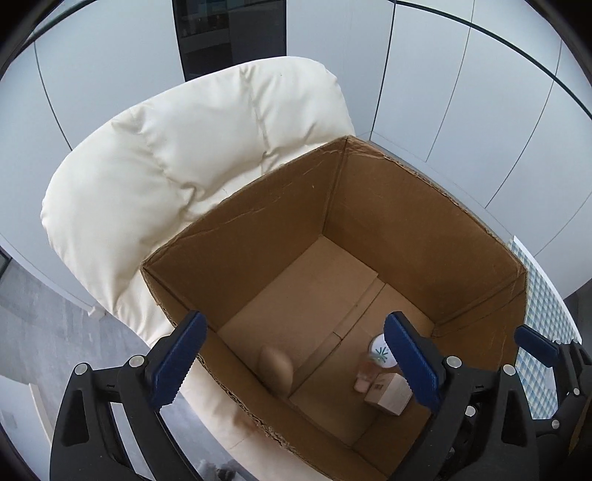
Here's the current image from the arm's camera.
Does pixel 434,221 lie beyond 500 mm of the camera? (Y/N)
N
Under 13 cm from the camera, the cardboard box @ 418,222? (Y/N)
N
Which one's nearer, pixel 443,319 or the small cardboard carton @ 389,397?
small cardboard carton @ 389,397
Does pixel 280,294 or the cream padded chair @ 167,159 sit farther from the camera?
pixel 280,294
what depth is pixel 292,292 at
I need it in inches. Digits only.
14.7
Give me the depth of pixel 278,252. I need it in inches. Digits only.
13.1
